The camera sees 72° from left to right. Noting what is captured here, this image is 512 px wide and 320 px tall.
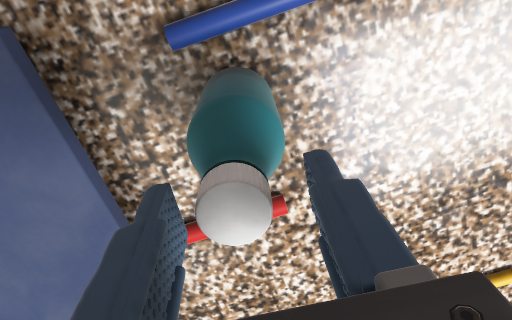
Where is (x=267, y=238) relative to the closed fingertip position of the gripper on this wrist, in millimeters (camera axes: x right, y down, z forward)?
(17, 60, 185)

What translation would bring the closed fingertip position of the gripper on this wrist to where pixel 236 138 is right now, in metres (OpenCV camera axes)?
(-0.003, -0.025, 0.010)

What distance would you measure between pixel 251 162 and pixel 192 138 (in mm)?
50

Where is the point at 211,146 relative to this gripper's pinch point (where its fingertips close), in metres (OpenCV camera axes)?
(-0.015, -0.022, 0.012)

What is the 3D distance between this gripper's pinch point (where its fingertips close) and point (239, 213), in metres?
0.020

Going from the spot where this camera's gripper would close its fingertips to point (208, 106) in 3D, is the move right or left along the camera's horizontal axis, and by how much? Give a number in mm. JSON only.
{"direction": "left", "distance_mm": 19}

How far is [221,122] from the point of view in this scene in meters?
0.172

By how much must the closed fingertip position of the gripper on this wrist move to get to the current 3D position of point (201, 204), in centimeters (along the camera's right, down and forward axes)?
(-1.5, 0.1, -2.2)

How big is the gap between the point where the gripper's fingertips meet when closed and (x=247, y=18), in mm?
140

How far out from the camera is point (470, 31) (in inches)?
10.52

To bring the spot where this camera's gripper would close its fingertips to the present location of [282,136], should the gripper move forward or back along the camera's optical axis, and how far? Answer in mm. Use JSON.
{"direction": "forward", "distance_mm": 39}

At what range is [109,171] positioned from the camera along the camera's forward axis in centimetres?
29.8

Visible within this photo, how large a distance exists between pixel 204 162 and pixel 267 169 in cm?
3.0

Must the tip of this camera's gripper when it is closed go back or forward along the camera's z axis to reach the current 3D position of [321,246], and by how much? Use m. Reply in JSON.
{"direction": "back", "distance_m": 0.026}

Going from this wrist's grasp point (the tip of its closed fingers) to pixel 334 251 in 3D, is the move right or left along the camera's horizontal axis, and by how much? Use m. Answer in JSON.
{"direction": "right", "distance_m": 0.026}

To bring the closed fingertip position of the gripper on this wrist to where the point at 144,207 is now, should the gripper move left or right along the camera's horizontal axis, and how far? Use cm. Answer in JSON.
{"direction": "left", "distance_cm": 3.6}

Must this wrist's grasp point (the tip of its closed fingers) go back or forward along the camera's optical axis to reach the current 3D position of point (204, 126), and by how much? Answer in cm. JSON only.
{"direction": "forward", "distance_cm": 2.4}

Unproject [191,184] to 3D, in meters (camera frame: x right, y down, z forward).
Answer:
(-0.057, 0.021, 0.308)

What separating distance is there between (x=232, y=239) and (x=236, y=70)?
146 mm

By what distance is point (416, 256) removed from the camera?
35.9cm
